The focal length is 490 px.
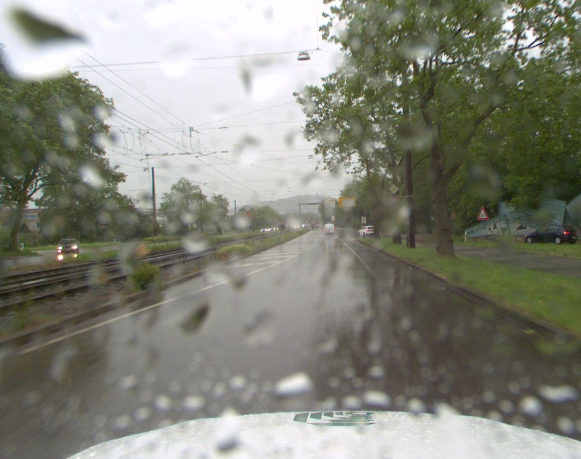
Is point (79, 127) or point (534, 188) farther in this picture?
point (79, 127)

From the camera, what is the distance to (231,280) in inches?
563

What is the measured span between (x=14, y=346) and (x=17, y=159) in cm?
3170

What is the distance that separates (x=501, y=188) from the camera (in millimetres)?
47819

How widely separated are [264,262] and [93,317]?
12.5 metres

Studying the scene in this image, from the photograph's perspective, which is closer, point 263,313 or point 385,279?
point 263,313

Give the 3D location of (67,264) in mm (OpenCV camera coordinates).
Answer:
(-10460, 1648, 24399)

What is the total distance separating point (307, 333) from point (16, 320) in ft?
13.9

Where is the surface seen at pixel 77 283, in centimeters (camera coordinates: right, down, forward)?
(-638, 161, 1554)

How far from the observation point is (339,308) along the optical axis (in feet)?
29.4

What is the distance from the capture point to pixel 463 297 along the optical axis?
34.1 ft

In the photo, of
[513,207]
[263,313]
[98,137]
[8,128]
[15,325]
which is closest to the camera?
[15,325]

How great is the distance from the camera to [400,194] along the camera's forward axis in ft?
90.8

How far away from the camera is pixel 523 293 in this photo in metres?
8.70

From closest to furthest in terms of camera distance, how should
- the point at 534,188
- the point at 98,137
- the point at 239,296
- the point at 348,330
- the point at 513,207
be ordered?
the point at 348,330 → the point at 239,296 → the point at 534,188 → the point at 513,207 → the point at 98,137

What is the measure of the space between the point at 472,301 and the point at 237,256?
14.4 m

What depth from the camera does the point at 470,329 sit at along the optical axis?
267 inches

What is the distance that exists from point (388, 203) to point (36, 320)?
22352 mm

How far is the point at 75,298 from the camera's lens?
11447mm

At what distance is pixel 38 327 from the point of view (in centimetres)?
737

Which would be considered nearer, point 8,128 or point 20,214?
point 8,128

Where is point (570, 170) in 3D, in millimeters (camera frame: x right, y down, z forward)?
(28308, -5926, 47468)

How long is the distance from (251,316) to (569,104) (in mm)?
18115
